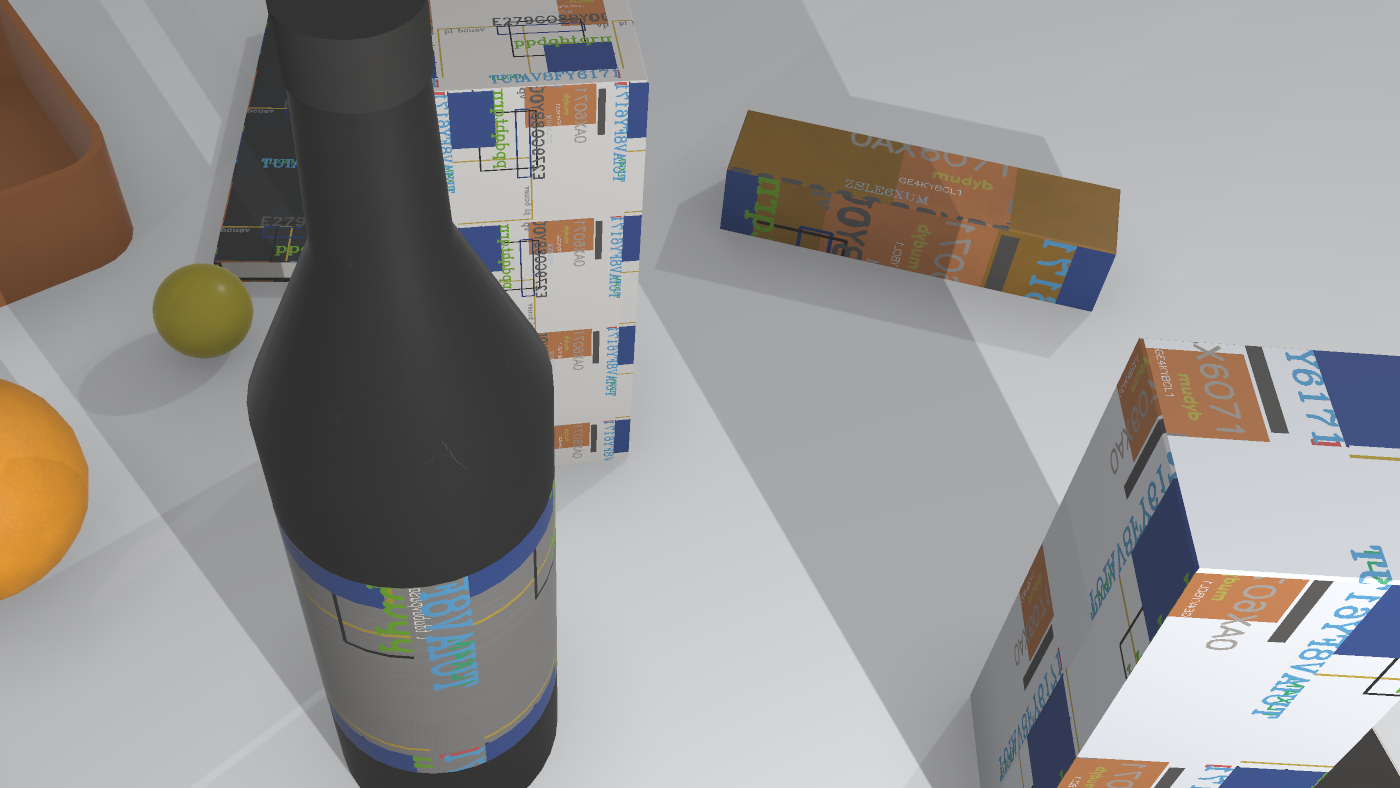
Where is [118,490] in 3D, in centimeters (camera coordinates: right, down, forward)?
(-22.9, 3.8, 54.4)

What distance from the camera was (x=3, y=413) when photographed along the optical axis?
0.475m

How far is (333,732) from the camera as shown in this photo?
486mm

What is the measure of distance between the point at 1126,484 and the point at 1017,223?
281mm

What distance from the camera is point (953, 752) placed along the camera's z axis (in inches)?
19.63

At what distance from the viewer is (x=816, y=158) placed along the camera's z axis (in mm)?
643

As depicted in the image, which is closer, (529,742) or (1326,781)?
(529,742)

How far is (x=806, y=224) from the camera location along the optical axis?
648mm

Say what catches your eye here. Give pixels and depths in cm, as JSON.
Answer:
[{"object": "bottle", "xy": [406, 427], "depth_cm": 31.7}]

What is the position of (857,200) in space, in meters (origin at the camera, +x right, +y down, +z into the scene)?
(0.072, -0.088, 0.630)

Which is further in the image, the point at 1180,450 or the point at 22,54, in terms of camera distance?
the point at 22,54

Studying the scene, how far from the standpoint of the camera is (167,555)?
0.527 meters

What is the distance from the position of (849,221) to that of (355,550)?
35.7cm

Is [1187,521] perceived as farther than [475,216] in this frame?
No

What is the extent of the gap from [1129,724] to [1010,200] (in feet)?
1.040

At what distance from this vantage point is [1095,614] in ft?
1.250

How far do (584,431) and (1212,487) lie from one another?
0.915 ft

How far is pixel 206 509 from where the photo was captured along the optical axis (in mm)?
541
